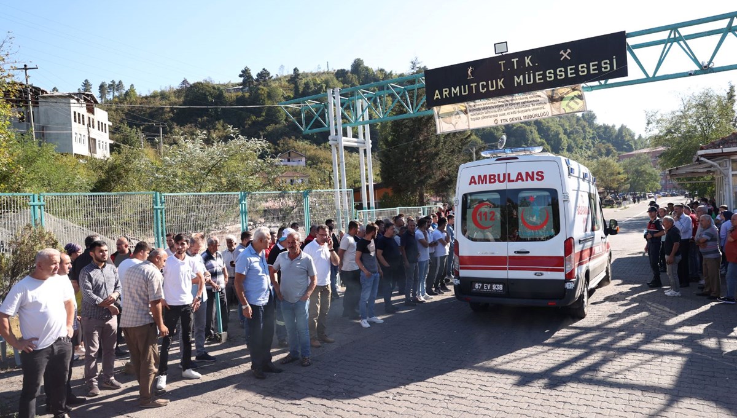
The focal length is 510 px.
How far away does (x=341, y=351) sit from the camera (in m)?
7.20

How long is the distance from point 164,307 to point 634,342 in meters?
6.22

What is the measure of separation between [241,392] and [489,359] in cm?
312

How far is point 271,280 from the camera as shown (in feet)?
22.1

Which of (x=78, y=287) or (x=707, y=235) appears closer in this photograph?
(x=78, y=287)

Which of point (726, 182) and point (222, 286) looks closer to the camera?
point (222, 286)

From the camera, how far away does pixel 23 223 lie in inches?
290

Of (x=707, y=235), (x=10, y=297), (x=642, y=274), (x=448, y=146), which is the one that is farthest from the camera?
(x=448, y=146)

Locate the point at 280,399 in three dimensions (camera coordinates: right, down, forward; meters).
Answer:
(-0.94, 2.04, 5.48)

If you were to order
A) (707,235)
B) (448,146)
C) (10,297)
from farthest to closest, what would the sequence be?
(448,146) → (707,235) → (10,297)

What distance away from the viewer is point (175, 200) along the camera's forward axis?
9.35 m

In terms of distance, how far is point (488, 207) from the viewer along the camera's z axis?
8.43 meters

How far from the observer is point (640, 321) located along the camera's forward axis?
27.2 feet

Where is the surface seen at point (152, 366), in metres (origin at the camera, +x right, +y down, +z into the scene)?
(-2.24, 1.64, 5.31)

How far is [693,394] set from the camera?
517 centimetres

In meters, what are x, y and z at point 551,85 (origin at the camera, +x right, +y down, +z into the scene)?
(4.64, -3.13, 12.98)

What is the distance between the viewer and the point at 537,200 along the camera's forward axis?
8.02 meters

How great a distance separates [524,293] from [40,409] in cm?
647

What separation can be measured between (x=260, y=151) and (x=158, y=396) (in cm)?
2513

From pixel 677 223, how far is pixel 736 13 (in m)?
5.22

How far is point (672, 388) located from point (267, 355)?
452cm

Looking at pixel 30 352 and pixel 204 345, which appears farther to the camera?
pixel 204 345

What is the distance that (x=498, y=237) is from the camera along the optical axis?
8266 mm
